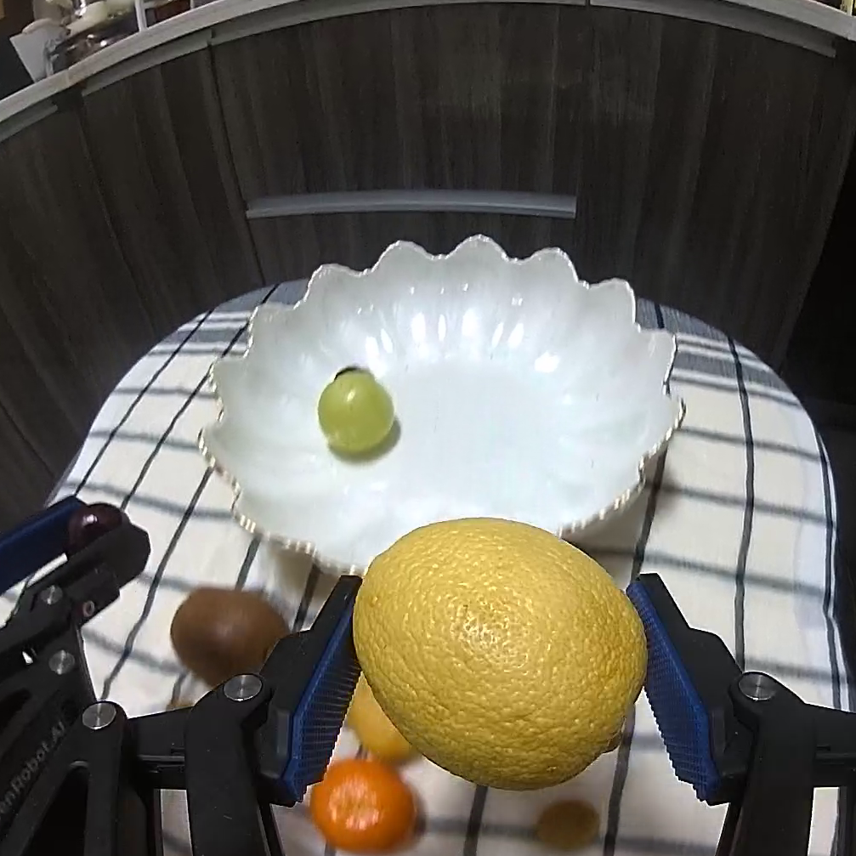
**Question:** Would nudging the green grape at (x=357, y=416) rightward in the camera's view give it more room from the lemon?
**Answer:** no

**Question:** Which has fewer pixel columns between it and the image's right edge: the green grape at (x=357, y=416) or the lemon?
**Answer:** the lemon

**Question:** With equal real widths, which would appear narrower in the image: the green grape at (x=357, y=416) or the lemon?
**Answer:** the green grape

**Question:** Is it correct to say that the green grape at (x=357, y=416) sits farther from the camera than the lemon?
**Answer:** yes

